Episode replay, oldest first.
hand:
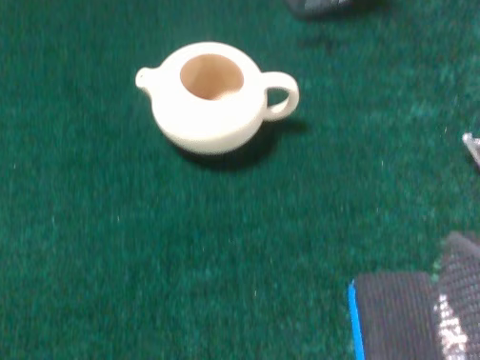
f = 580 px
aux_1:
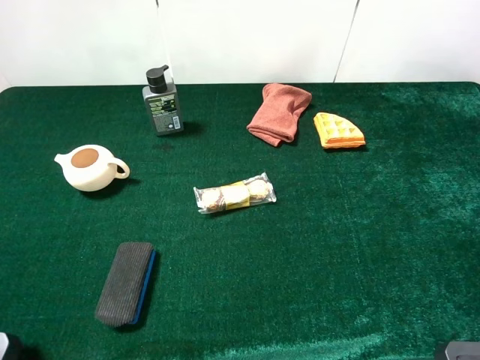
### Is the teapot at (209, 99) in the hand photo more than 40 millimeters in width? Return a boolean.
True

